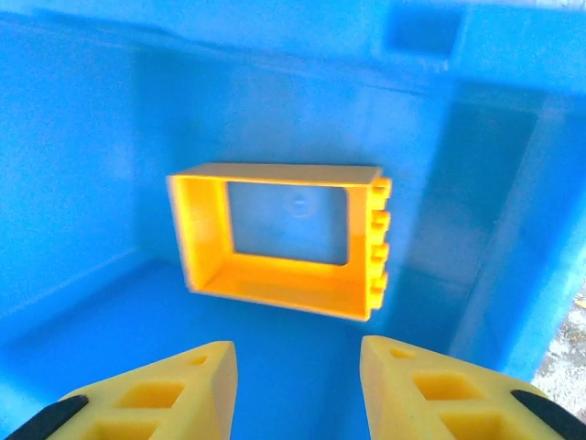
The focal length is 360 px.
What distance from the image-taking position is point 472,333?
6.55 inches

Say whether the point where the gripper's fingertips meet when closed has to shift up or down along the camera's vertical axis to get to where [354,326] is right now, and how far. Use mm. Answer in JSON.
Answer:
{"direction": "down", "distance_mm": 26}

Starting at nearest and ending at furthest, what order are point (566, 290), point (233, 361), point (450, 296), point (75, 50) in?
point (233, 361), point (566, 290), point (75, 50), point (450, 296)

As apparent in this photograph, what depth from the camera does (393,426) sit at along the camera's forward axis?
6.6 centimetres

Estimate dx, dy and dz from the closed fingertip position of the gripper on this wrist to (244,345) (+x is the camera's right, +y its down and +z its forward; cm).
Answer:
(-2.7, 3.0, 9.3)

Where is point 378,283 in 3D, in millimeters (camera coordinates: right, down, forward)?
(40, 30, 169)

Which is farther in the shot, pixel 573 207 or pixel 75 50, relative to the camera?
pixel 75 50

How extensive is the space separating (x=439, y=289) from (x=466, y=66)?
0.466 ft

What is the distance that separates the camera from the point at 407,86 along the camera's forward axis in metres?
0.153

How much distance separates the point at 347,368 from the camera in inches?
7.24

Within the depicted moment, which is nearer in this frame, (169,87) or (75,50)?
(75,50)

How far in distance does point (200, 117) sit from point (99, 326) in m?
0.121

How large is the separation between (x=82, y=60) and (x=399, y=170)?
0.500ft

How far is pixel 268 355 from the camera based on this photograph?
182 millimetres

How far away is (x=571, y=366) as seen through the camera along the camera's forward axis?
0.560 ft

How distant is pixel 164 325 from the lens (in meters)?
0.189

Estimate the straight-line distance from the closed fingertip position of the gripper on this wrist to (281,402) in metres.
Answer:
0.081

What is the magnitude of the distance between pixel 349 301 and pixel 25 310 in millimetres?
157

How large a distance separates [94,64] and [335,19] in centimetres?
14.7

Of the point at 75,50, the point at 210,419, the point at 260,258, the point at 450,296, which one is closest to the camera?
the point at 210,419

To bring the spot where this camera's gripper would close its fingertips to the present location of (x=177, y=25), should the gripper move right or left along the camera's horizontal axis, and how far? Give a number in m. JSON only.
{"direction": "left", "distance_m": 0.026}

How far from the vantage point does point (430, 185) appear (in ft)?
0.543

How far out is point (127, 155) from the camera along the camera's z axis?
203 mm

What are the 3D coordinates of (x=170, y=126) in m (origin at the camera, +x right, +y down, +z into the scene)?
(-0.070, -0.053, 0.202)

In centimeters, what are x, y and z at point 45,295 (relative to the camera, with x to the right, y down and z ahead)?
(-12.6, 3.8, 17.8)

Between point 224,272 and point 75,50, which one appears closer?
point 75,50

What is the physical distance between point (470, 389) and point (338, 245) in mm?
125
